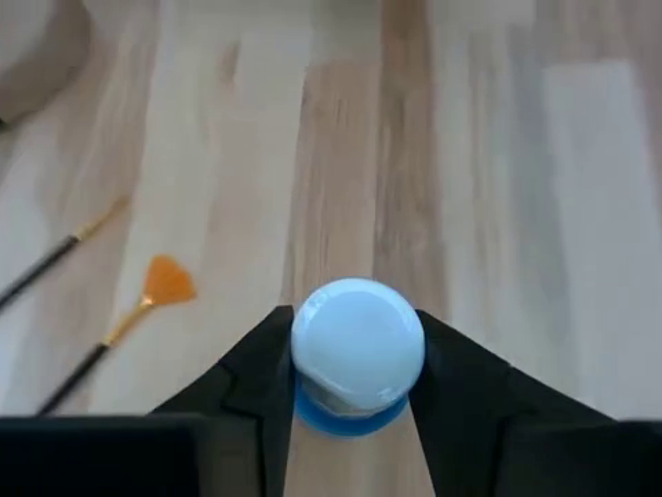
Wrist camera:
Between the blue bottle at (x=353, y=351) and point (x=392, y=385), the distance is 0.9 centimetres.
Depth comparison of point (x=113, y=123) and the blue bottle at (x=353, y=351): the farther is point (x=113, y=123).
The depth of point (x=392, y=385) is 8.3 centimetres.
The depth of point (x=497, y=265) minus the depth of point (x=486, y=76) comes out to -3.8 centimetres.
